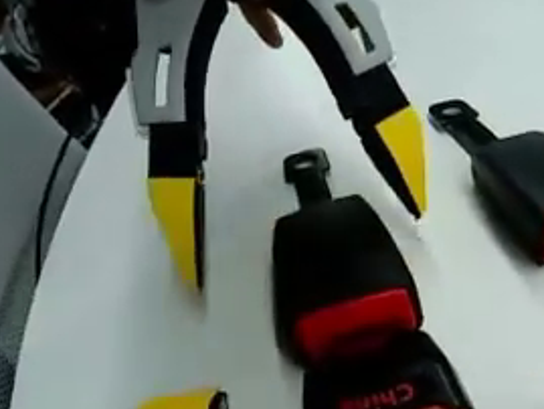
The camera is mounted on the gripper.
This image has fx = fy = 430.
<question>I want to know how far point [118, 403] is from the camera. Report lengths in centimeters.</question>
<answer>In camera coordinates, point [118, 403] has a depth of 16.6 centimeters.</answer>
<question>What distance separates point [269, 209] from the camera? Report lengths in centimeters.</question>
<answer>In camera coordinates, point [269, 209] has a depth of 24.0 centimeters.</answer>
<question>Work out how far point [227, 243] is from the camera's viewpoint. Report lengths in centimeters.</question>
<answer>The distance between the lens and point [227, 243] is 22.9 centimeters.</answer>
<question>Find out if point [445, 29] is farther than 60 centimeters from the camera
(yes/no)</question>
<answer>no</answer>
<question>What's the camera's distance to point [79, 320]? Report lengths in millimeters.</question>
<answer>The distance between the lens and point [79, 320] is 218 millimeters.</answer>
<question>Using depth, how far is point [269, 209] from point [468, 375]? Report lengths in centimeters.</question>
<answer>Taking depth into account, point [269, 209] and point [468, 375] are 14.2 centimeters apart.</answer>
